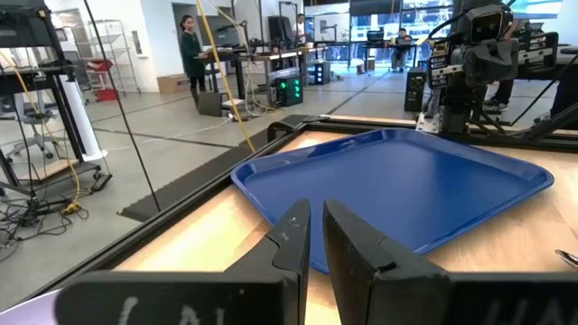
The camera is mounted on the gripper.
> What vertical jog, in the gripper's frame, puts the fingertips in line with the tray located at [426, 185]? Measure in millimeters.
139 mm down
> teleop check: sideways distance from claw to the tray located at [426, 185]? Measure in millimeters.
211 mm to the right
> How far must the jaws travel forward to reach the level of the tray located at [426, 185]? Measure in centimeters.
Around 34.3 cm
